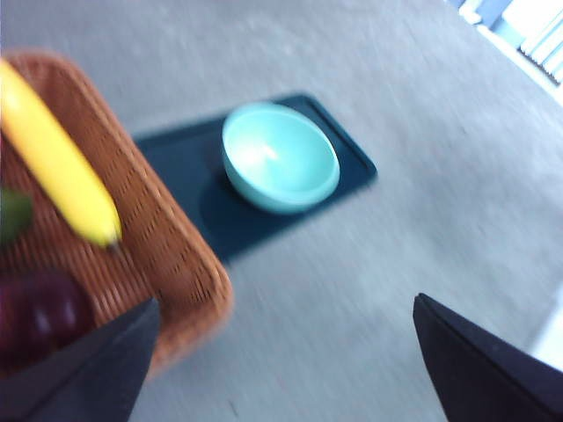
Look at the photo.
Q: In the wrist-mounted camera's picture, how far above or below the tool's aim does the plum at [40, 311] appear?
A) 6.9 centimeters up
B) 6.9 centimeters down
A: B)
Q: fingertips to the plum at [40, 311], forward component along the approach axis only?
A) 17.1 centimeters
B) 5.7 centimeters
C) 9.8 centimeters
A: C)
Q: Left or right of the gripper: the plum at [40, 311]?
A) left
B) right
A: A)
